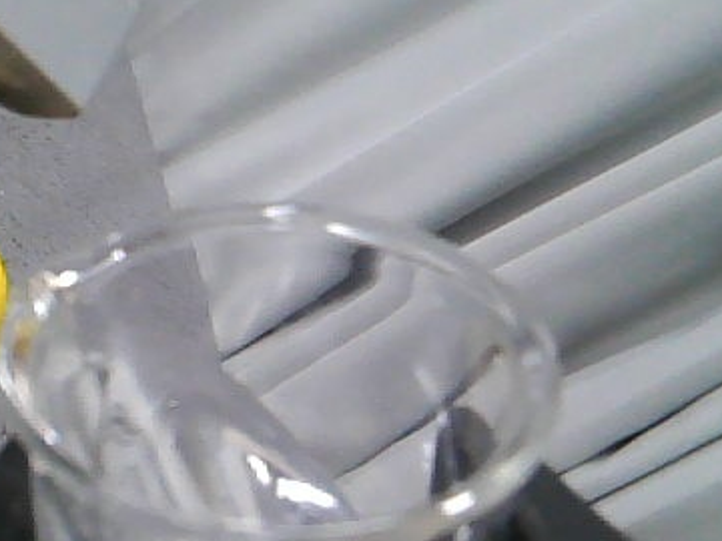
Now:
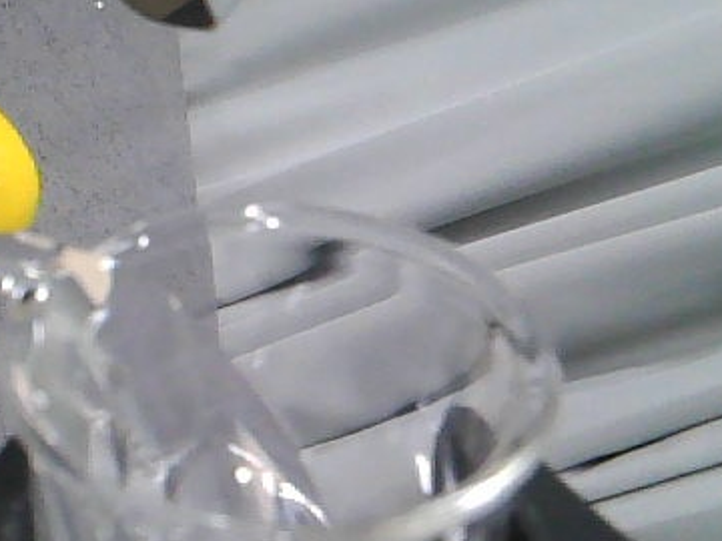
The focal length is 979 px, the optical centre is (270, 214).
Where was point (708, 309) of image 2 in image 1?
[703, 272]
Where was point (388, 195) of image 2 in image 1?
[370, 217]
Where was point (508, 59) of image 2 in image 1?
[464, 62]
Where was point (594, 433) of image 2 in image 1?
[612, 417]
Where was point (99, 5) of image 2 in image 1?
hidden
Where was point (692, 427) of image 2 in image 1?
[708, 393]
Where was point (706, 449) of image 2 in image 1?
out of view
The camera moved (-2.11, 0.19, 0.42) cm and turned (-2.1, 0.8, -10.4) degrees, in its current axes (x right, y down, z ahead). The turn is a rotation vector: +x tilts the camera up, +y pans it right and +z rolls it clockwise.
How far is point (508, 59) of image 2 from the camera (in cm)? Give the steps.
Same point in image 1: (464, 62)
Lens distortion: small
Without the rotation = (464, 62) rotated by (2.1, -0.8, 10.4) degrees = (479, 62)
Disparity in x = 479 - 508 = -29 px
Pixels from centre = 479 - 270 = 209 px
Depth = (focal length * move right - pixels from centre * move ahead) / disparity = (979 * (-2.11) - 209 * 0.42) / (-29) = (-2065.69 - 87.78) / (-29) = -2153.47 / (-29) = 74.3 cm
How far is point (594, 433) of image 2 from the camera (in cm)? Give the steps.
Same point in image 1: (612, 417)
Lens distortion: small
Without the rotation = (612, 417) rotated by (2.1, -0.8, 10.4) degrees = (556, 435)
Disparity in x = 556 - 594 = -38 px
Pixels from centre = 556 - 270 = 286 px
Depth = (focal length * move right - pixels from centre * move ahead) / disparity = (979 * (-2.11) - 286 * 0.42) / (-38) = (-2065.69 - 120.12) / (-38) = -2185.81 / (-38) = 57.5 cm
